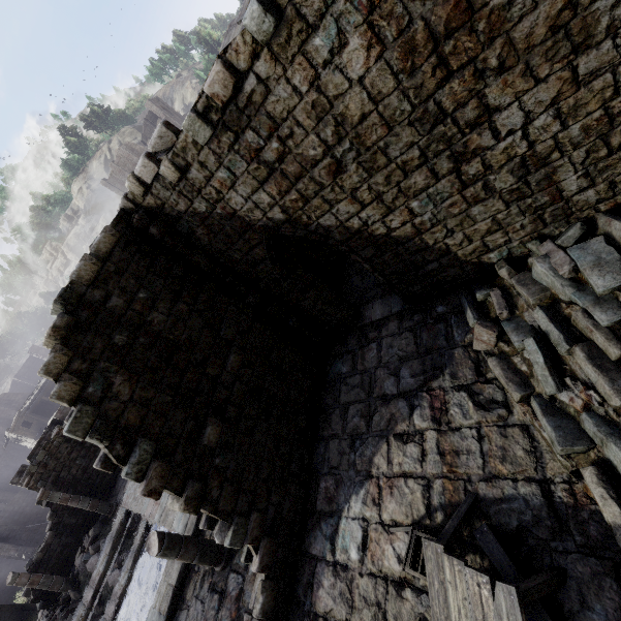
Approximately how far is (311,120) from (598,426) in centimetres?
596

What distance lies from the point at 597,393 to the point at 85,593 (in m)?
22.4

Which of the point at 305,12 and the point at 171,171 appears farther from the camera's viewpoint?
the point at 171,171

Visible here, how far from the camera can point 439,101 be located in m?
4.61

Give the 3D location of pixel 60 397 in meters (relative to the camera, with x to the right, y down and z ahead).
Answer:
(-4.45, 1.53, 5.87)

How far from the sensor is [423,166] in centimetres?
547

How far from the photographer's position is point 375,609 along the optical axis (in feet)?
19.6

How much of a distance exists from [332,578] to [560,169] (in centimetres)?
855

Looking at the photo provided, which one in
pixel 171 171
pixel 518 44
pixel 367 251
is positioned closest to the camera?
pixel 518 44

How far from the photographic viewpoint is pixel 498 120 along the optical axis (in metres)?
4.69

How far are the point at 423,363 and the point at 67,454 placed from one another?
23483mm

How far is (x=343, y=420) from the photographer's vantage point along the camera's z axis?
8.73 m

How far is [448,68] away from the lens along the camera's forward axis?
4267 millimetres

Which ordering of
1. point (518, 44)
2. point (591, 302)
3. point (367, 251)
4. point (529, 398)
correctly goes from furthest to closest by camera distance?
point (367, 251), point (529, 398), point (591, 302), point (518, 44)

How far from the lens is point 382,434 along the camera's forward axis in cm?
760

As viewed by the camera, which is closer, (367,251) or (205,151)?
(205,151)

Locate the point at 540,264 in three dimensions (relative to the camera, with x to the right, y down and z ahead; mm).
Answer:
(3856, -789, 5566)

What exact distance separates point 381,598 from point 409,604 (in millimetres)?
579

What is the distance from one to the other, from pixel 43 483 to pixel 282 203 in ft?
77.4

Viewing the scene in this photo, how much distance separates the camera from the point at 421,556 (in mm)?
5310

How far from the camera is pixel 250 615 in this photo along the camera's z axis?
712 centimetres

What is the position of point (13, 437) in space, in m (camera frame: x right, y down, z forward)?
(-36.77, 15.68, 40.95)
